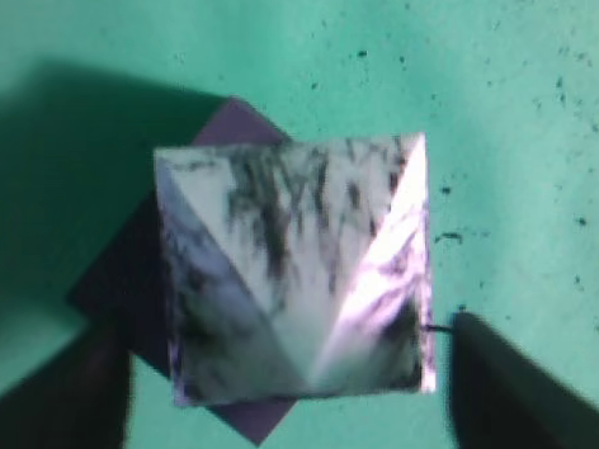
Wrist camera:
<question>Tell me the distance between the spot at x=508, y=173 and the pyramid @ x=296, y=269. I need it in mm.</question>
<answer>About 115 mm.</answer>
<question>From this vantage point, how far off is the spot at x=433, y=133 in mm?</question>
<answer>About 207 mm.</answer>
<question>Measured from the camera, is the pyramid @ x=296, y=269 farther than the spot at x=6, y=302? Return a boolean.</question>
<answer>False</answer>
